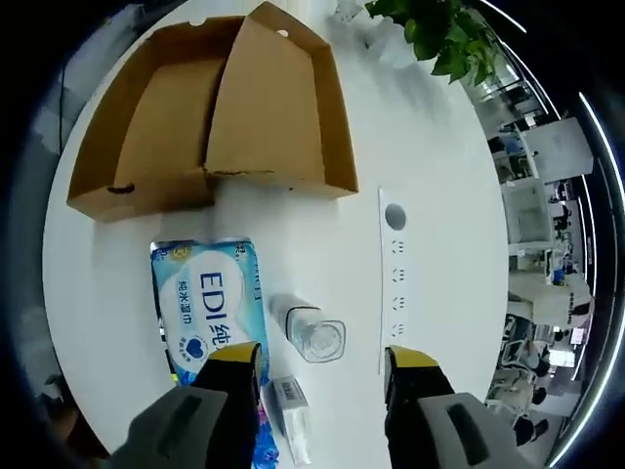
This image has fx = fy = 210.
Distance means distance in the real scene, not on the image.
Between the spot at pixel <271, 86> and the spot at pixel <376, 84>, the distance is 10.6 inches.
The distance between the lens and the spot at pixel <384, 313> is 10.9 inches.
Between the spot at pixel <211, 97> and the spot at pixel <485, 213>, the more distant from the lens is the spot at pixel <485, 213>.
